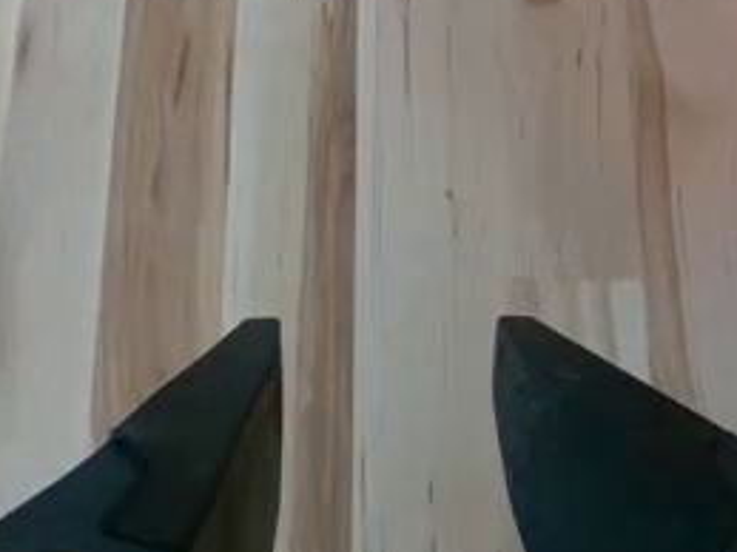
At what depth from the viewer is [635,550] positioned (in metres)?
0.074

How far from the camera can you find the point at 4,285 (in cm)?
31.2

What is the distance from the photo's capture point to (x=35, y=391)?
0.992 ft

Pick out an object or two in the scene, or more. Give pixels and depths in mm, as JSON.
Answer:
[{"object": "bare wooden table", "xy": [365, 112], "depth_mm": 302}]

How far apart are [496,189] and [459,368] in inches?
2.23

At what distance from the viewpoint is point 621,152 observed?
0.938ft

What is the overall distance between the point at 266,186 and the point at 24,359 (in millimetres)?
100

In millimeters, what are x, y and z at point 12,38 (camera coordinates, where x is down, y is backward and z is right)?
(-89, -331, -133)

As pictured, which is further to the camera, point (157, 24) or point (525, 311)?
point (157, 24)

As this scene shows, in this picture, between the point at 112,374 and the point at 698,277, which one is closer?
the point at 698,277

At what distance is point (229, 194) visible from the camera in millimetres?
304

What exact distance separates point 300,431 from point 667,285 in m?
0.117

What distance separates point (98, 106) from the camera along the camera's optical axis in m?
0.319

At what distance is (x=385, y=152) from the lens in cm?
29.8

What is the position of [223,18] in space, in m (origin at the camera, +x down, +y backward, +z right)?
(-0.091, -0.318, -0.052)

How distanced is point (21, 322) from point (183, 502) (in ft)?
0.870

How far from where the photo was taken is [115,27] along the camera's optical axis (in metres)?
0.325
